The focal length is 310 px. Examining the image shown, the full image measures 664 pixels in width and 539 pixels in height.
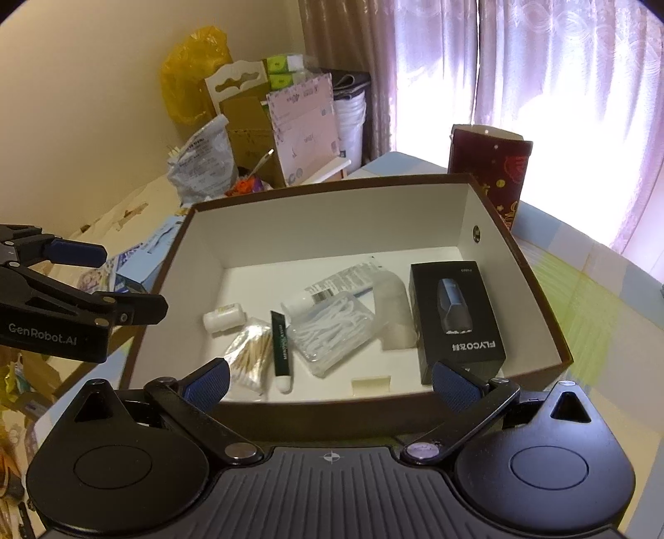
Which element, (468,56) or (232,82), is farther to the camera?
(232,82)

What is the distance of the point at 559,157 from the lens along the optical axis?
36.83 inches

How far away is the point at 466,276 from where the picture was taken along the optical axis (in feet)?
1.036

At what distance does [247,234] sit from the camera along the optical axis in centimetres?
38.7

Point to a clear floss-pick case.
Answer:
(332, 332)

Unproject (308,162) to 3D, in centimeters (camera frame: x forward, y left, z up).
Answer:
(120.4, 8.8, 51.1)

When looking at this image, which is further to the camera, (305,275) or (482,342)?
(305,275)

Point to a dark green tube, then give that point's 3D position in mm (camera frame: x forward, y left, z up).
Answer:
(280, 344), at (315, 51, -60)

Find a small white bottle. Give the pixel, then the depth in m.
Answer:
(224, 317), 0.350 m

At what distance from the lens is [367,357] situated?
32.0 cm

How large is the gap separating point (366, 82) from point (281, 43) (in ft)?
2.291

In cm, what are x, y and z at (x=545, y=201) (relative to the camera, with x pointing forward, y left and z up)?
(110.6, -96.7, 38.2)

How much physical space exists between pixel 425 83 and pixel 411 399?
4.773 ft

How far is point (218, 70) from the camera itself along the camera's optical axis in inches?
41.38

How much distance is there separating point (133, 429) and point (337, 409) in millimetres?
142

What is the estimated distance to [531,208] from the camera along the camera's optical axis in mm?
453

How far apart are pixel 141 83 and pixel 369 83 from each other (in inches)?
44.28

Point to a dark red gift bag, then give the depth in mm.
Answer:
(488, 170), 319 mm

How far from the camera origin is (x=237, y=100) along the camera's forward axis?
3.080ft

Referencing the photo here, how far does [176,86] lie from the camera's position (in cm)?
106.5

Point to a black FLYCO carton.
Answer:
(457,319)

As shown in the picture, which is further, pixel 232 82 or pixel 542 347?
pixel 232 82
